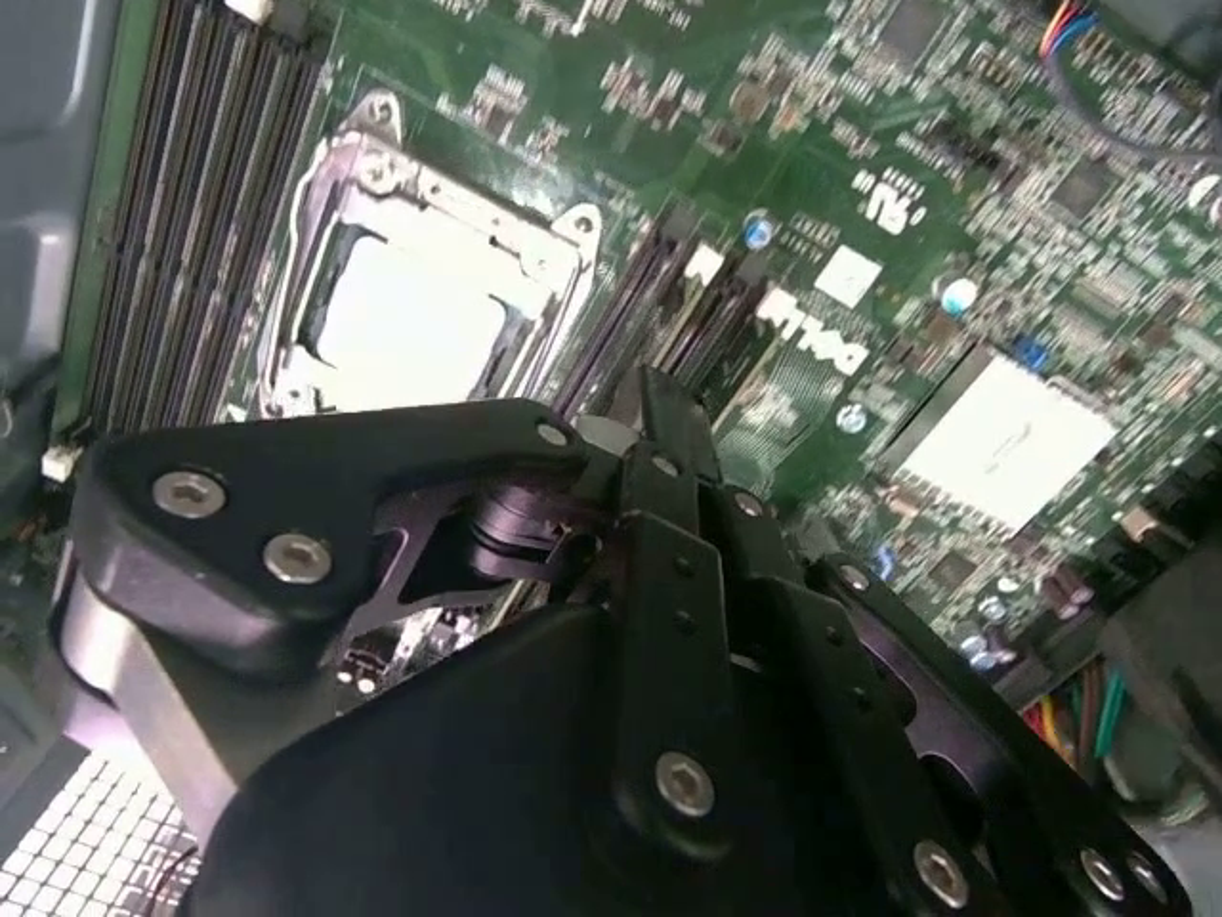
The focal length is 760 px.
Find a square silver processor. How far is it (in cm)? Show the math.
Pixel: (999, 440)
Endpoints: (952, 499), (1049, 385)
Apparent size = sqrt((1049 - 952)^2 + (499 - 385)^2) = 150 px
True size ≈ 4.0 cm
Distance from the camera = focal length * true size / apparent size = 760 * 4.0 / 150 = 20.3 cm
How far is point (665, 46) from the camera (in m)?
0.17
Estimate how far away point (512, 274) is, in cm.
19.5
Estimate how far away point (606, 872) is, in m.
0.06
